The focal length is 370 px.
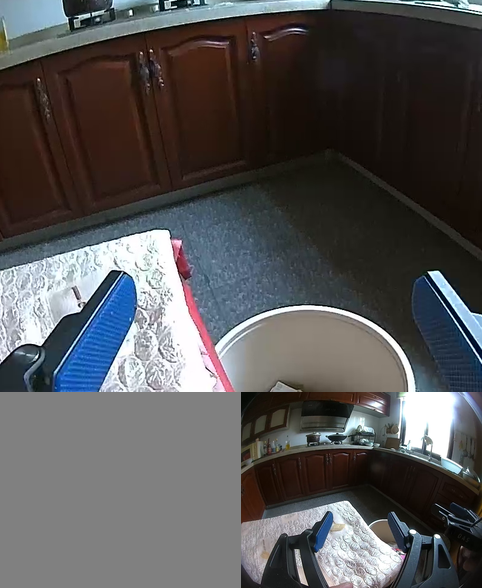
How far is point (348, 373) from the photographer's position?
0.531 m

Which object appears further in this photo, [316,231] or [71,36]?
[316,231]

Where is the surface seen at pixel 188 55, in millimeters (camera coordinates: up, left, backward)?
(533, 209, -1363)

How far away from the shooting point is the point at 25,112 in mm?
1217

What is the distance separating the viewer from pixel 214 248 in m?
1.389

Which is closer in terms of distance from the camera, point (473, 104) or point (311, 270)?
point (473, 104)

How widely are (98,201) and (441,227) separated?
1.383 m

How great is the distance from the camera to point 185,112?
1.467 m

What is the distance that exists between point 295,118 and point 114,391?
58.95 inches

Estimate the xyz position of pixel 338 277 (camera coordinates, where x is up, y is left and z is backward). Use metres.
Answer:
(-0.274, -0.317, -1.190)

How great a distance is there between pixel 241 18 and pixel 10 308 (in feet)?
4.264

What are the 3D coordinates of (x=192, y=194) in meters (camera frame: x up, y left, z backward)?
(0.006, 0.218, -1.654)

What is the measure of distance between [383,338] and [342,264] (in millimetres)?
793

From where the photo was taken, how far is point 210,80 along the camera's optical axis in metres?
1.443

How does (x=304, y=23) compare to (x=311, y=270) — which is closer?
(x=311, y=270)

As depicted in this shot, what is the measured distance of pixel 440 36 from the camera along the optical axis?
98.5 centimetres

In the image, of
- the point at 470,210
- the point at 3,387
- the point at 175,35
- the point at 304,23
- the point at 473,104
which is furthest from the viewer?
the point at 304,23

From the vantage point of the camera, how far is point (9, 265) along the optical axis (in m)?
1.334

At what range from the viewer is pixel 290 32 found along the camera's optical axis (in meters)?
1.462

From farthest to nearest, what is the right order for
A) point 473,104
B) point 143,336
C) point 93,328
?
1. point 473,104
2. point 143,336
3. point 93,328

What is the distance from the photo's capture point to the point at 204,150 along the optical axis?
1580 mm

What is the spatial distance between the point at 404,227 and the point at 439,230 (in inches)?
5.63

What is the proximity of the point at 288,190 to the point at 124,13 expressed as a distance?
3.612 ft
